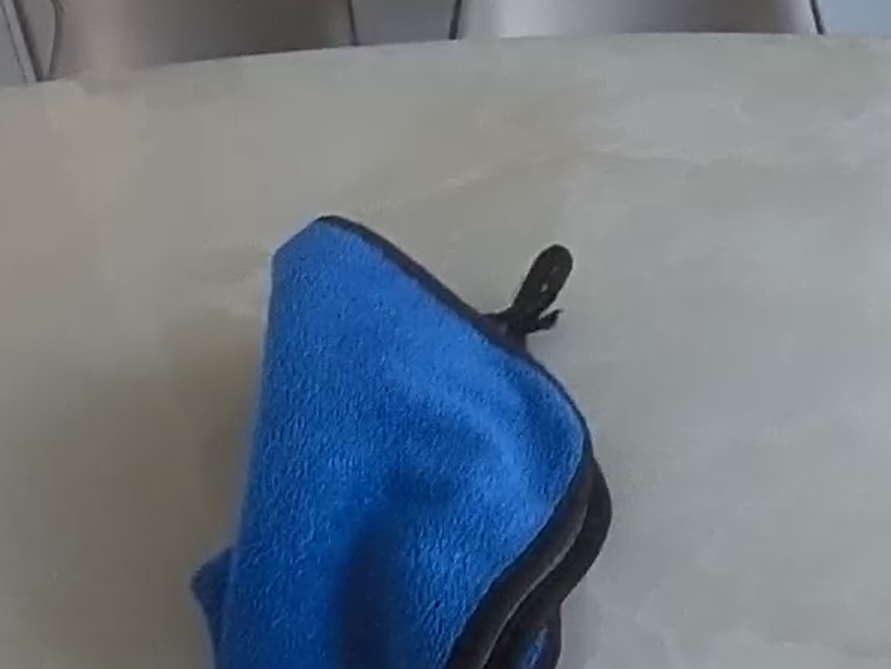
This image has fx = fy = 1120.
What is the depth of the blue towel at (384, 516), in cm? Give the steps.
Physical span ≈ 11.3 cm
Edge pixels: (244, 482), (589, 567)
Apparent span = √((589 - 244)² + (567 - 482)²) = 355 px
Distance = focal length × physical span / apparent span = 1120 × 11.3 / 355 = 35.7 cm
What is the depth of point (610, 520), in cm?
39.6
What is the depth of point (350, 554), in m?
0.335
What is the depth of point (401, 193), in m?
0.563
